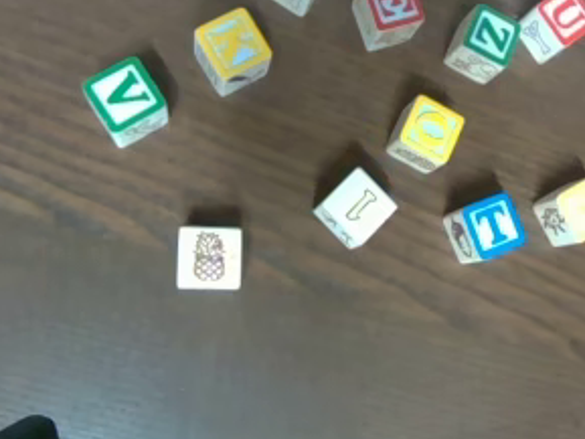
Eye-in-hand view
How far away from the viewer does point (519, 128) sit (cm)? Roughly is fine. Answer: That's 39cm.
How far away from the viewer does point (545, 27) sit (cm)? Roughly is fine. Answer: That's 38cm.
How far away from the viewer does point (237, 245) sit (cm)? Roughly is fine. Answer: That's 33cm.
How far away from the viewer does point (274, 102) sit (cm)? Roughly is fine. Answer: That's 38cm.
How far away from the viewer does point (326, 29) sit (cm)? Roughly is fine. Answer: That's 39cm.
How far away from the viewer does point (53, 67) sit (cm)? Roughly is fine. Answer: That's 36cm.
